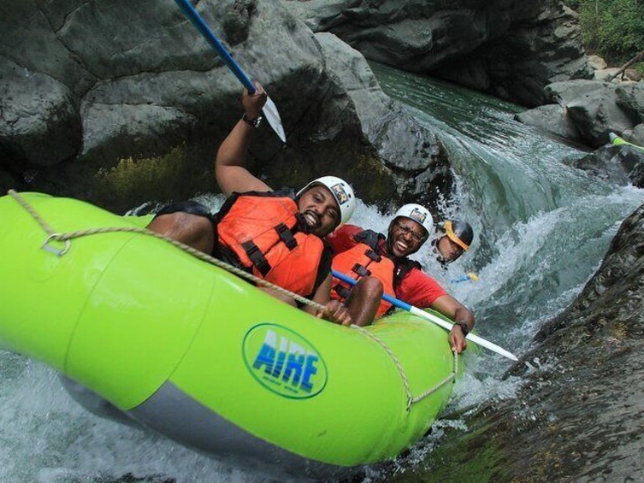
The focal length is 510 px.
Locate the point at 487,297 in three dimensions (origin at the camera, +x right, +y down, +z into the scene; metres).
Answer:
(1.62, 0.55, 5.04)

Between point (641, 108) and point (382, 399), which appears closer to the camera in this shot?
point (382, 399)

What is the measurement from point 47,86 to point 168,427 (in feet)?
8.32

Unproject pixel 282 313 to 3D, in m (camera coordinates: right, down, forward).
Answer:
(-0.15, 0.28, 1.98)

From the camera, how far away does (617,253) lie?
13.7 ft

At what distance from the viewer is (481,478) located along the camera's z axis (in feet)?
6.17

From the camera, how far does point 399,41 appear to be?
15413mm

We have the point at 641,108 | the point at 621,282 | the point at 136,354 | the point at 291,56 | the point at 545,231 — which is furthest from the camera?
the point at 641,108

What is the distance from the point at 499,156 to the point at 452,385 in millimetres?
5780

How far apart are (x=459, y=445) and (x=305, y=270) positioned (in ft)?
3.91

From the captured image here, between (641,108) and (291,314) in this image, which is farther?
(641,108)

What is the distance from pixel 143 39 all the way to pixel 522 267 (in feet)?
14.1

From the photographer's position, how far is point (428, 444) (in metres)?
2.49

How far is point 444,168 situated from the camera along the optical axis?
19.0ft

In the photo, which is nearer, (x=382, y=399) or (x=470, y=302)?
(x=382, y=399)

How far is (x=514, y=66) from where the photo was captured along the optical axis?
1742 centimetres

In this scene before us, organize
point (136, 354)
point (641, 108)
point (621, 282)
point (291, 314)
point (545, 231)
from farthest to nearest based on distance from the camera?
1. point (641, 108)
2. point (545, 231)
3. point (621, 282)
4. point (291, 314)
5. point (136, 354)

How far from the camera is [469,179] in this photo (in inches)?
245

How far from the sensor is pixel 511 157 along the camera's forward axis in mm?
8216

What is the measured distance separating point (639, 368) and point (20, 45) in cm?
385

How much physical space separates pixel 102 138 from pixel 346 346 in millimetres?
2467

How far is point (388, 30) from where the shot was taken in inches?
613

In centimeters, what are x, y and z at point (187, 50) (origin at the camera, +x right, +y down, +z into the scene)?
(-102, -145, 387)
